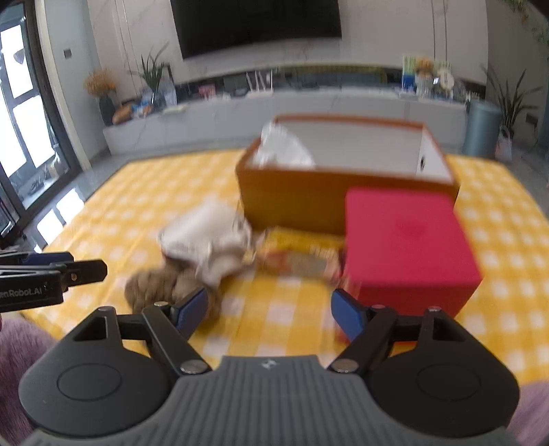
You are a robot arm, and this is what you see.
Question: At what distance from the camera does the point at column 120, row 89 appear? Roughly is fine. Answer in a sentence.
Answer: In this image, the depth of the point at column 120, row 89 is roughly 75 inches.

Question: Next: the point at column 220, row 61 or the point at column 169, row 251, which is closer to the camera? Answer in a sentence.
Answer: Comparing the point at column 220, row 61 with the point at column 169, row 251, the nearer to the camera is the point at column 169, row 251.

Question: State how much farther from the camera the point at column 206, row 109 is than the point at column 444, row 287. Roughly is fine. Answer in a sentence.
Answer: Taking the point at column 444, row 287 as the reference, the point at column 206, row 109 is farther away by 61 inches.

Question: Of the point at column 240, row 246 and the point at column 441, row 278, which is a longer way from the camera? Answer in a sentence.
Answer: Between the point at column 441, row 278 and the point at column 240, row 246, the one that lies farther from the camera is the point at column 240, row 246.

